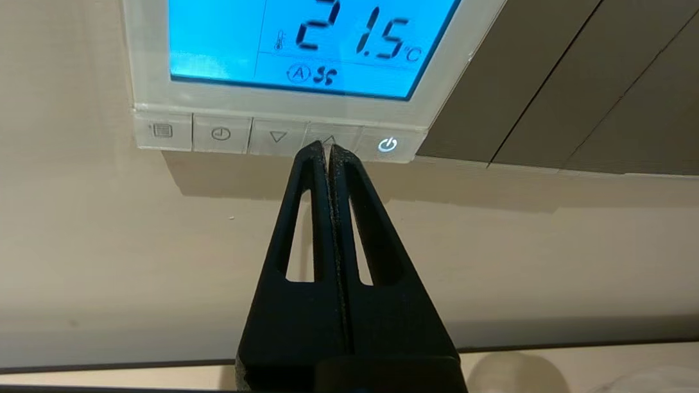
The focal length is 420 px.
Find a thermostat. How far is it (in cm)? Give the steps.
Position in the image: (305, 34)
Edges: (128, 48), (475, 48)
Size in pixels = 475 - 128 = 347 px
Actual size ≈ 8.6 cm
Depth = focal length × actual size / size in pixels = 420 × 8.6 / 347 = 10.4 cm
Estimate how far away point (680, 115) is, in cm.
13.5
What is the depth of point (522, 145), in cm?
13.9
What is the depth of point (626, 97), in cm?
12.7
